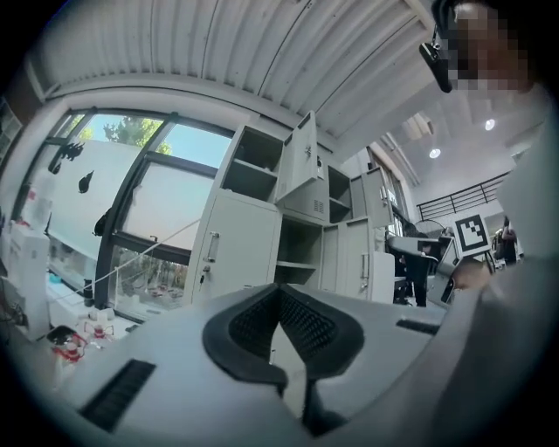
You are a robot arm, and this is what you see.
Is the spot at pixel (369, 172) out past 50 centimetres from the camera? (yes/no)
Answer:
Yes
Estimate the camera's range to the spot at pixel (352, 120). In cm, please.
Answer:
Estimated at 132.9 centimetres.
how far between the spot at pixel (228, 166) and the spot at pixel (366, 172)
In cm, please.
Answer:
My estimate is 91.1 centimetres.
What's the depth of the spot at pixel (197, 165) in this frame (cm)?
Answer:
Estimated at 114.0 centimetres.
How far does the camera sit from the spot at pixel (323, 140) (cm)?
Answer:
That's 154.8 centimetres.
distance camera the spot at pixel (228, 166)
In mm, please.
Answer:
About 547 millimetres.
